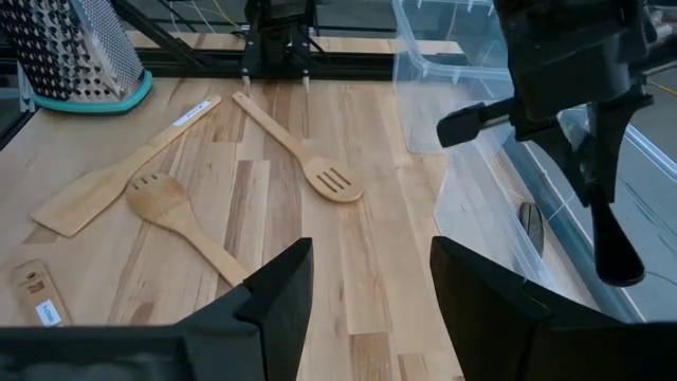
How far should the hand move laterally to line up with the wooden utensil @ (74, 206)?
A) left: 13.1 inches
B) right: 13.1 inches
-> A
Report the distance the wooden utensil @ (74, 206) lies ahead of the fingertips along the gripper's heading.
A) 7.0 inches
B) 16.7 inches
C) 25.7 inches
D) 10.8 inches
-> D
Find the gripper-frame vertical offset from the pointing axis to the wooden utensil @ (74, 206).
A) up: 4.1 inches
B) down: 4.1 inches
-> B
